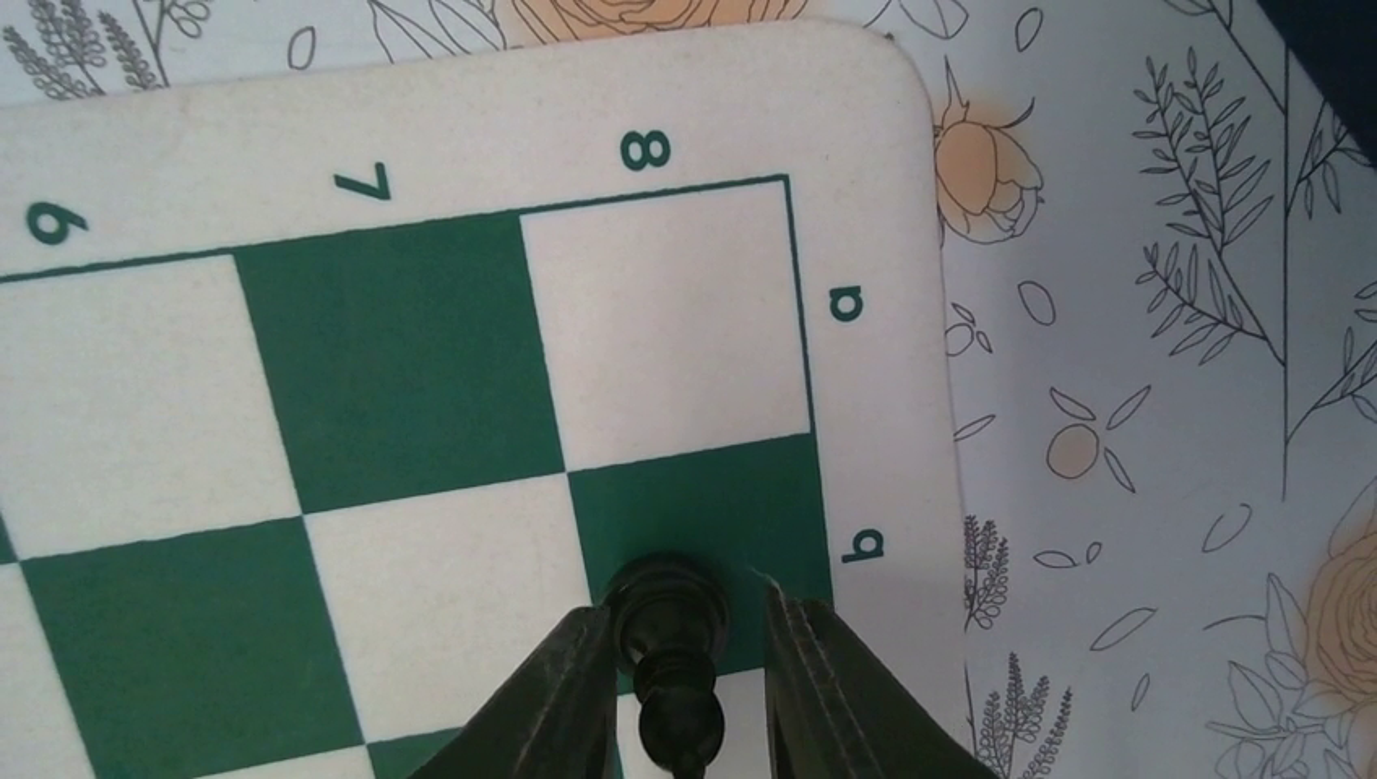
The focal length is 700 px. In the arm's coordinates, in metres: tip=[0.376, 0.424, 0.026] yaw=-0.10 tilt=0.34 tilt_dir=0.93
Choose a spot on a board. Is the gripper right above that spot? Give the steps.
Board: pixel (471, 325)
Where the gripper would land: (705, 643)
Gap right in the image ≈ -0.031 m
Gap up in the image ≈ 0.044 m
Image right, in the arm's axes = (cos(yaw), sin(yaw)) = (cos(-0.10), sin(-0.10)) = (0.995, -0.100)
Image up, in the arm's axes = (-sin(yaw), cos(yaw)) = (0.100, 0.995)
Move = gap right · image right + gap up · image up = -0.031 · (0.995, -0.100) + 0.044 · (0.100, 0.995) = (-0.026, 0.047) m
Target = tip + move = (0.376, 0.424) + (-0.026, 0.047) = (0.350, 0.471) m
Distance to move = √((-0.026)² + 0.047²) = 0.054 m
Lined up (within 0.02 m)? 0.054 ≥ 0.02, so no
